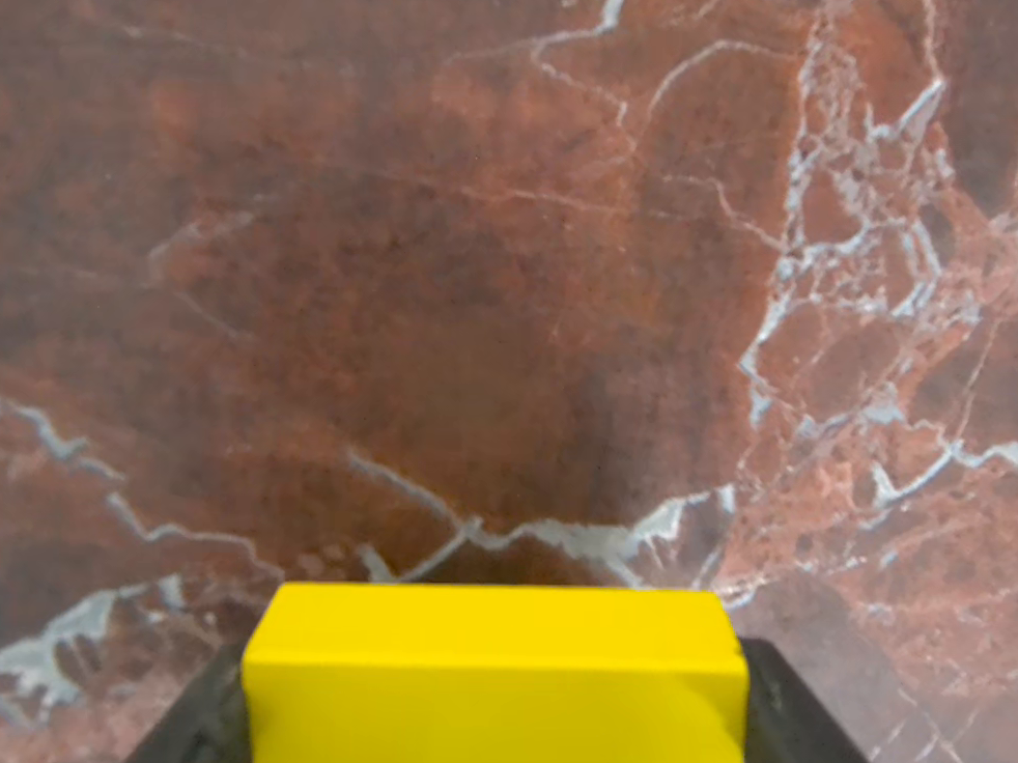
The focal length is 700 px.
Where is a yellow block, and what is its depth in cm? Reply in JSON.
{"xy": [483, 730], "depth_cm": 7.8}
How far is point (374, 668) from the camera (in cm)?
7.8
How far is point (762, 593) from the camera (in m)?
0.121
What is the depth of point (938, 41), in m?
0.124
